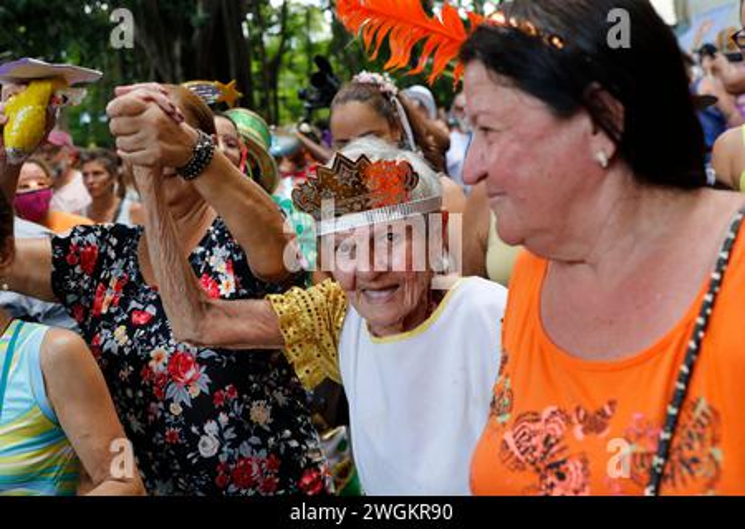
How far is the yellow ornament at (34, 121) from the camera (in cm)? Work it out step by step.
Edge pixels: (42, 79), (11, 162)
Real size ~ 23.3 cm
Size in the image = sqrt((42 - 11)**2 + (162 - 79)**2) = 89 px
Focal length ~ 990 px
Depth = focal length * real size / size in the image = 990 * 23.3 / 89 = 259.2 cm
